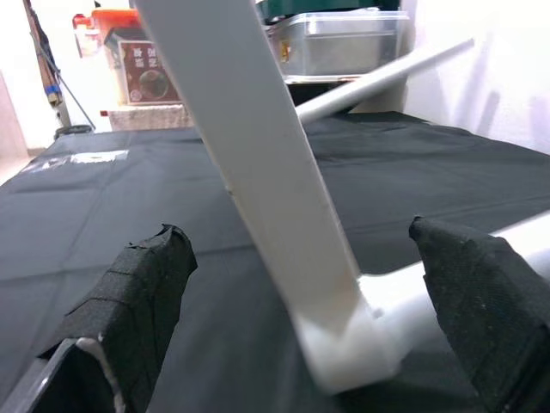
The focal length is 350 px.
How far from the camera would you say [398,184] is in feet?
1.515

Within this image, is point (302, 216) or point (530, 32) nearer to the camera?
point (302, 216)

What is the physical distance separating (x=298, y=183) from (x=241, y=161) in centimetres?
2.4

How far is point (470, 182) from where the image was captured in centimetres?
46.6

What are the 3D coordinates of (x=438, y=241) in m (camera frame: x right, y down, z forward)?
(0.042, 0.009, 0.092)

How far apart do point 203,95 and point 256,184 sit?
3.9 centimetres

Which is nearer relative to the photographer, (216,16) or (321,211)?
(216,16)

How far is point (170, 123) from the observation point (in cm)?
112.4

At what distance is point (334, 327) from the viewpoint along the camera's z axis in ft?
0.539

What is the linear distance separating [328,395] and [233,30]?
173 mm

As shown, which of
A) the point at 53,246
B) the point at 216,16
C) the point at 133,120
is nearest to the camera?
the point at 216,16

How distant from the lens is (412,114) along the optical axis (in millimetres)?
867

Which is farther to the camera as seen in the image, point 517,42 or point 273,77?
point 517,42

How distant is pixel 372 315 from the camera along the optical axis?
0.163m

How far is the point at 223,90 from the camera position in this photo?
12.6cm

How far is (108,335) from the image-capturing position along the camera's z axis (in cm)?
6.2

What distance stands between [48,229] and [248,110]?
0.313 meters

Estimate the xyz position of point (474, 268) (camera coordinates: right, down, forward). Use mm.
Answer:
(43, 13, 77)

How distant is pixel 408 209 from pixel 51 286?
34.6cm

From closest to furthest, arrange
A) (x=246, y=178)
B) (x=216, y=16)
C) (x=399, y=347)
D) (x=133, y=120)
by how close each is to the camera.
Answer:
(x=216, y=16) < (x=246, y=178) < (x=399, y=347) < (x=133, y=120)

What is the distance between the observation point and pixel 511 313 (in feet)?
0.213

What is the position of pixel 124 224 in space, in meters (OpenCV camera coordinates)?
(-0.159, 0.016, 0.362)

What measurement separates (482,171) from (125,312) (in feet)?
1.799
